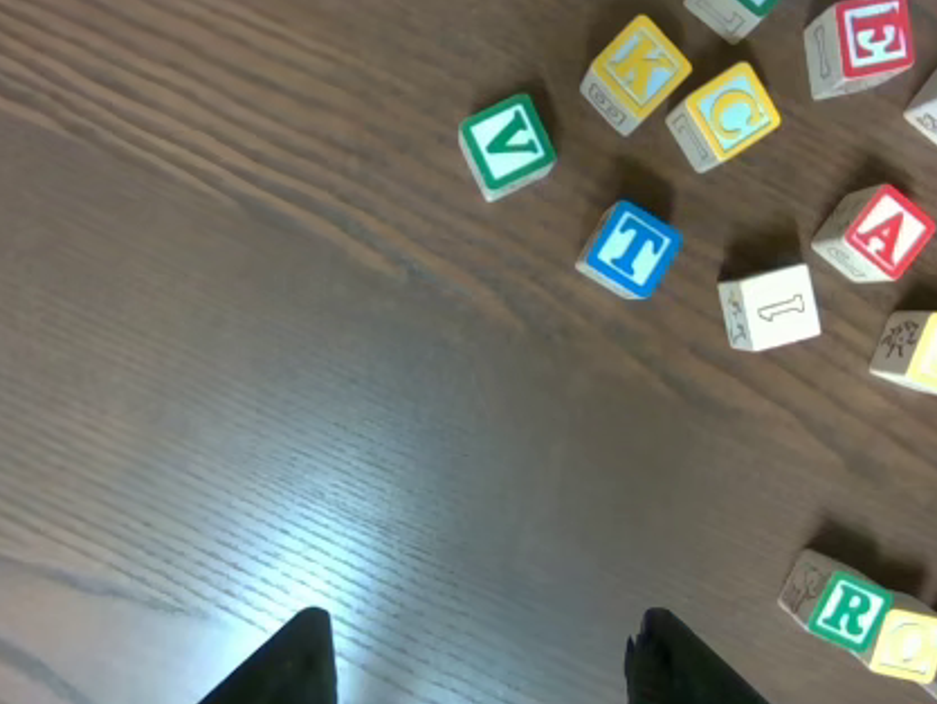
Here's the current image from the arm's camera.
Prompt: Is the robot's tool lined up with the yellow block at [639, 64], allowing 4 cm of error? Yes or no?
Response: No

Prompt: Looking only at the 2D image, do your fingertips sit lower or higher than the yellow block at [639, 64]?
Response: Lower

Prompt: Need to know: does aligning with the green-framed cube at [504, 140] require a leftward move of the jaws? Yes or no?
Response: No

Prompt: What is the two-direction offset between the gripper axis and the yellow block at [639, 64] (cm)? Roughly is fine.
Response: Right by 6 cm, up by 6 cm

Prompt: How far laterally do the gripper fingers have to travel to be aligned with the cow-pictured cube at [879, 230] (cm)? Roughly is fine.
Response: Right by 16 cm

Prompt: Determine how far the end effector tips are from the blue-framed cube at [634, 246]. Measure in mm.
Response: Approx. 228 mm

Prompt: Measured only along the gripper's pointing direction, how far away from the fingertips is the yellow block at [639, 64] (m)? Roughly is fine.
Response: Approx. 0.24 m

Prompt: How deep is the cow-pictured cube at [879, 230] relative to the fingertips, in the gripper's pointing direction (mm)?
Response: Approx. 224 mm

